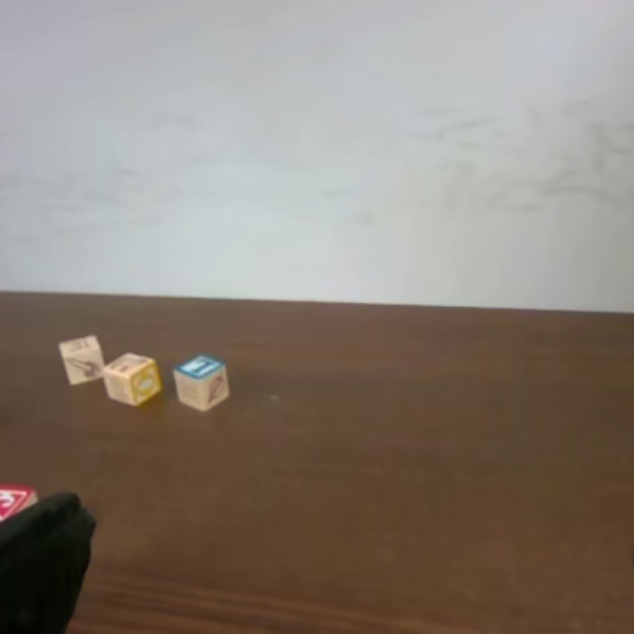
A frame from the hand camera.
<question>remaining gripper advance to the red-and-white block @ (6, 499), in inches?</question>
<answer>7.2 in along the approach axis.</answer>
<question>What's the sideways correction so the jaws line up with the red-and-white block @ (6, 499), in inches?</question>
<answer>That's 8.2 in to the left.</answer>
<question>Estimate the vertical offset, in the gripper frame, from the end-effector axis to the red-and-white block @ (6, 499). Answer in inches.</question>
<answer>Shift 6.4 in down.</answer>
